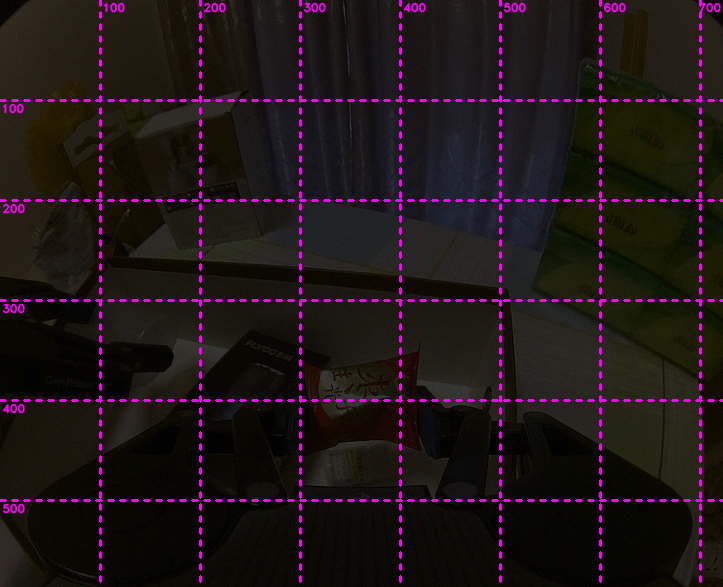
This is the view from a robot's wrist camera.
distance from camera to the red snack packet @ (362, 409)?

Approx. 12.4 cm

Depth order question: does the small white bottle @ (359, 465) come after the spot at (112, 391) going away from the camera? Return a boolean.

True

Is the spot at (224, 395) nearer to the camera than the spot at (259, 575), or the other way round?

The spot at (259, 575)

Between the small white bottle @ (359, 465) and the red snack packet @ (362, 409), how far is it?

Approx. 11.2 cm

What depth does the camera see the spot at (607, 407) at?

Approx. 24.4 cm

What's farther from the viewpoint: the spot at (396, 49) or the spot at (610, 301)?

The spot at (396, 49)

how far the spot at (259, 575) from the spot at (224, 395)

Approx. 19.9 cm

